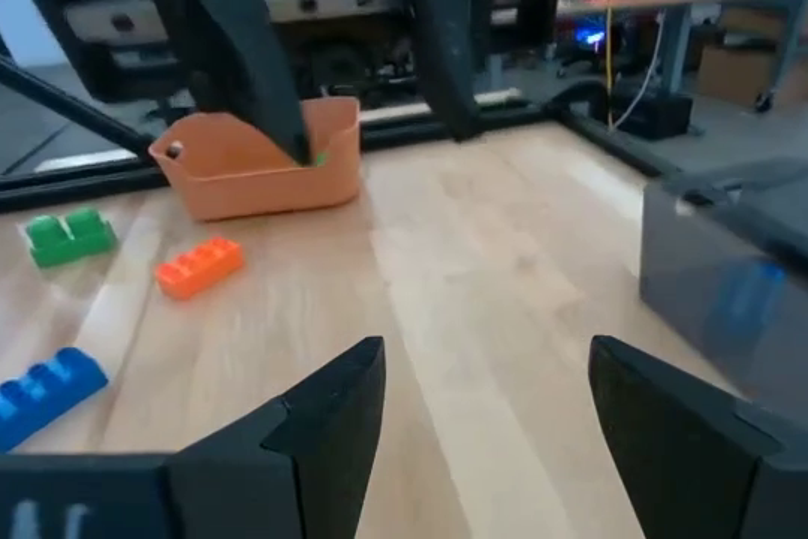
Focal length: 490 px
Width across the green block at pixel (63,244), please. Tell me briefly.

It's about 42mm across.

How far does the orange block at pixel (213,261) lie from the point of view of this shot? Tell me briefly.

Around 400mm.

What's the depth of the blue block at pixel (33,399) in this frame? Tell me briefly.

The camera is 283mm from the blue block at pixel (33,399).

